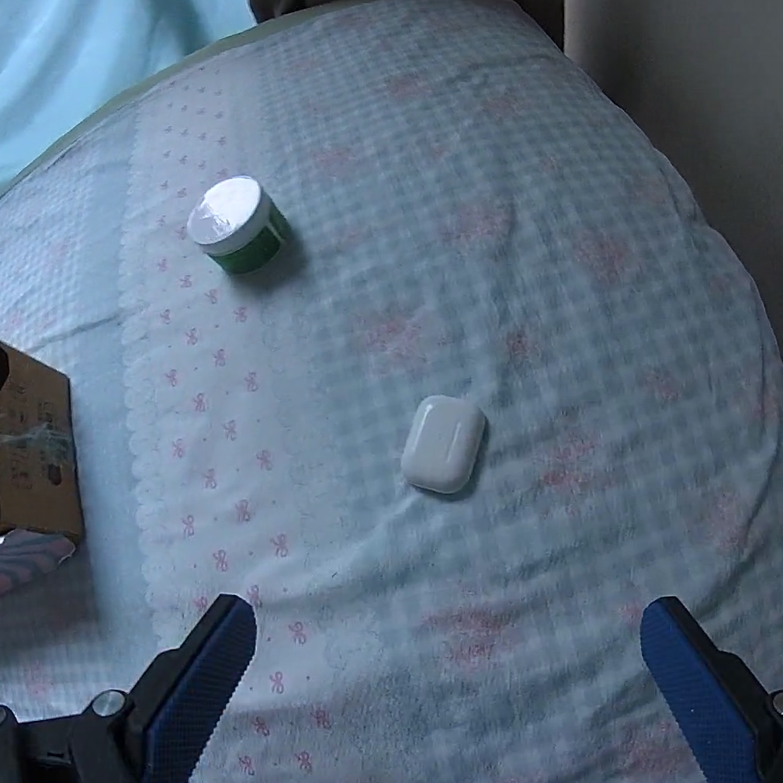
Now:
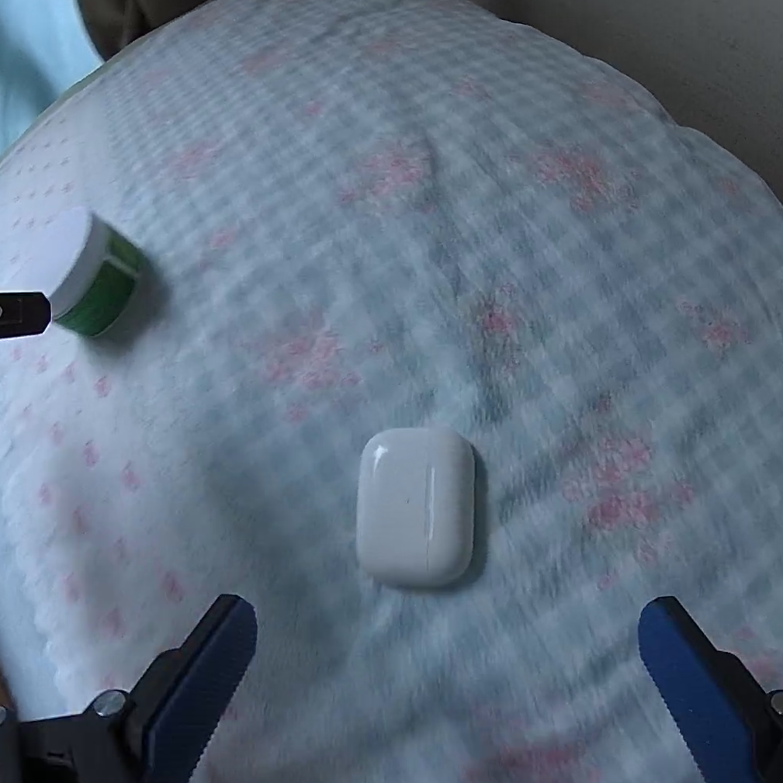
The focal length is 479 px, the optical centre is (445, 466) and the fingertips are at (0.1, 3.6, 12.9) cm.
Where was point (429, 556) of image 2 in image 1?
[443, 476]
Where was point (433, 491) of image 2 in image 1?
[456, 438]
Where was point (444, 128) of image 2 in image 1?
[525, 197]
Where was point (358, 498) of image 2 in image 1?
[409, 431]
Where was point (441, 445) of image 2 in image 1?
[467, 412]
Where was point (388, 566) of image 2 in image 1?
[417, 476]
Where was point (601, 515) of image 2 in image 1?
[551, 479]
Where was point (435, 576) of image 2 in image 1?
[443, 488]
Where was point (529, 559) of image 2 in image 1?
[501, 492]
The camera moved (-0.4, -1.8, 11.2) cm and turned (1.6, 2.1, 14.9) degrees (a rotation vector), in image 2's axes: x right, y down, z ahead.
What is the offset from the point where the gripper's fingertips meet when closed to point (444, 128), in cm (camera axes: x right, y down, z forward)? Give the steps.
In image 1: (525, 197)
Lens distortion: too large to triangulate
Depth by eye ~ 21.3 cm
Right of the camera ~ -0.1 cm
Down from the camera ~ -18.5 cm
Offset = (right, down, depth) - fingertips = (-0.1, -18.5, 21.3) - (0.1, 3.6, 12.9) = (-0.2, -22.1, 8.4) cm
Between the fingers? no
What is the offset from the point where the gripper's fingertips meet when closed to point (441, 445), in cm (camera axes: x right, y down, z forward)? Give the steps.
In image 1: (467, 412)
Lens distortion: too large to triangulate
Depth by eye ~ 17.0 cm
Right of the camera = (x - centre x) * depth / focal length = (441 - 445) * 17.0 / 479 = -0.1 cm
Down from the camera = (y - centre y) * depth / focal length = (445 - 466) * 17.0 / 479 = -0.7 cm
Offset = (right, down, depth) - fingertips = (-0.1, -0.7, 17.0) - (0.1, 3.6, 12.9) = (-0.2, -4.3, 4.1) cm
Between the fingers? no
